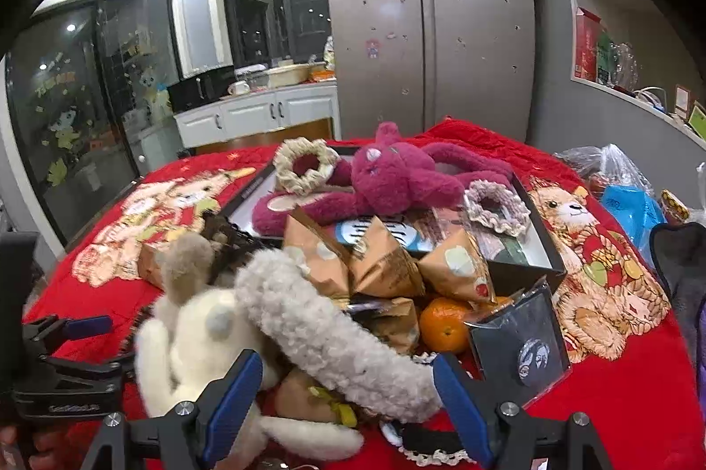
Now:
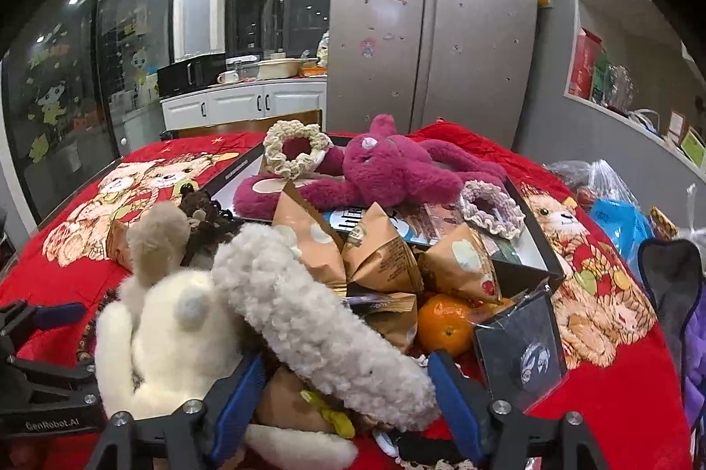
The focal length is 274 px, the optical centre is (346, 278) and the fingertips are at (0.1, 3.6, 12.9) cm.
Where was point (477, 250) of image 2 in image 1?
[471, 255]
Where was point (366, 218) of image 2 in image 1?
[369, 232]
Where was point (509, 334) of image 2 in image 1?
[505, 333]
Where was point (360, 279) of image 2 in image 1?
[363, 288]
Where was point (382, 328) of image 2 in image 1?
[385, 330]
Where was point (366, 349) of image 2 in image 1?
[360, 351]
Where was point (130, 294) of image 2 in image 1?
[163, 312]
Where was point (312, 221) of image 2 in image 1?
[318, 240]
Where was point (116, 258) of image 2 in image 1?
[147, 277]
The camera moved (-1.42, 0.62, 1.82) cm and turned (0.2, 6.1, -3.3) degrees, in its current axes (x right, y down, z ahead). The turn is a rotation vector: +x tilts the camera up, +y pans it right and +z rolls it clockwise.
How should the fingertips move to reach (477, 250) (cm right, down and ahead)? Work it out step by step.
In image 1: (471, 255)
Lens distortion: small
With the camera's turn undone = (471, 255) rotated by (-0.2, -6.1, 3.3) degrees = (438, 263)
Disparity in x = 438 - 477 = -39 px
Pixels from centre = 438 - 346 = 92 px
Depth = (focal length · move right - pixels from centre · move ahead) / disparity = (274 · (-1.42) - 92 · 1.82) / (-39) = (-389.08 - 167.44) / (-39) = -556.52 / (-39) = 14.3 cm
Right of the camera ≈ 7.5 cm
Down from the camera ≈ -1.6 cm
Offset = (right, down, depth) - fingertips = (7.5, -1.6, 14.3) - (0.1, 3.6, 12.9) = (7.4, -5.2, 1.4) cm
Between the fingers? no
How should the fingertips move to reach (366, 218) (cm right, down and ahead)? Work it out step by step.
In image 1: (369, 232)
Lens distortion: small
With the camera's turn undone = (369, 232) rotated by (-0.2, -6.1, 3.3) degrees = (342, 234)
Disparity in x = 342 - 366 = -24 px
Pixels from centre = 342 - 346 = -4 px
Depth = (focal length · move right - pixels from centre · move ahead) / disparity = (274 · (-1.42) - (-4) · 1.82) / (-24) = (-389.08 - (-7.28)) / (-24) = -381.8 / (-24) = 15.9 cm
Right of the camera = (x - centre x) · depth / focal length = (366 - 346) · 15.9 / 274 = 1.2 cm
Down from the camera = (y - centre y) · depth / focal length = (218 - 278) · 15.9 / 274 = -3.5 cm
Offset = (right, down, depth) - fingertips = (1.2, -3.5, 15.9) - (0.1, 3.6, 12.9) = (1.1, -7.1, 3.0) cm
Between the fingers? no
